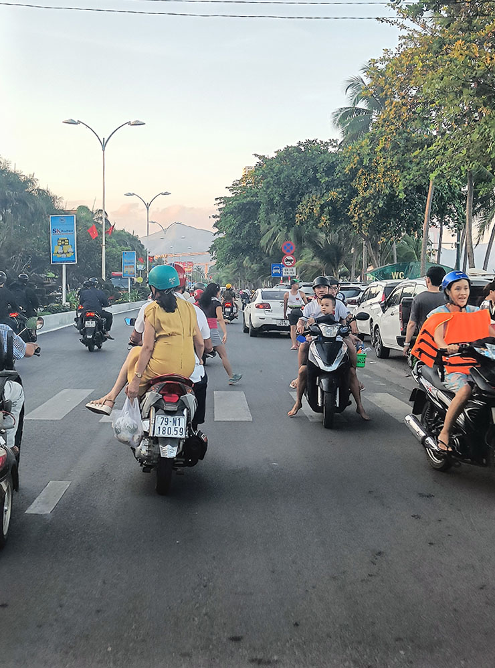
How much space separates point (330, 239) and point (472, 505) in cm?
4968

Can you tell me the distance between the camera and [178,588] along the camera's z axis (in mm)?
4238

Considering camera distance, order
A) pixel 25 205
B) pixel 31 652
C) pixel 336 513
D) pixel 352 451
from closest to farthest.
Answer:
1. pixel 31 652
2. pixel 336 513
3. pixel 352 451
4. pixel 25 205

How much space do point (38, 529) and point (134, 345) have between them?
207cm

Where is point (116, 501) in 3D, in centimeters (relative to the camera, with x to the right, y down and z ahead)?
(-97, 124, 598)

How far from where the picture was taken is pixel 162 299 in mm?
6168

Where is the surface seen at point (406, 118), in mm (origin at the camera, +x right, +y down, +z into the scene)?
(4206, -5712, 21234)

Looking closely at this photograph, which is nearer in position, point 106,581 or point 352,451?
point 106,581

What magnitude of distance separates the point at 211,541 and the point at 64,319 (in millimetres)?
28793

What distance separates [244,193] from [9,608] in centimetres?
5726

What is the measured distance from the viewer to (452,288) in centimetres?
701

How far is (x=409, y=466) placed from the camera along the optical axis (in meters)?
7.15

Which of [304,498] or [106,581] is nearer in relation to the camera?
[106,581]

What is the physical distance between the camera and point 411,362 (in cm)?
786

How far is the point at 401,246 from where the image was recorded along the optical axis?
53.6 meters

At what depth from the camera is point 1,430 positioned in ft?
17.5

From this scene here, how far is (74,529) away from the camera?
5.25 m

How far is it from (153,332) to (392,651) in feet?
10.7

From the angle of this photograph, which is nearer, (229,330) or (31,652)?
(31,652)

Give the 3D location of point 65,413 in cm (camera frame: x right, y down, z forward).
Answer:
(-227, 100, 1000)

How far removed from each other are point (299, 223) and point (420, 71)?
71.1ft

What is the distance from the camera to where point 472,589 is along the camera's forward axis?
4246 millimetres

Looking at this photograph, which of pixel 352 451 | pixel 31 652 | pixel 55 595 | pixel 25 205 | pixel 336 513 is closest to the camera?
pixel 31 652
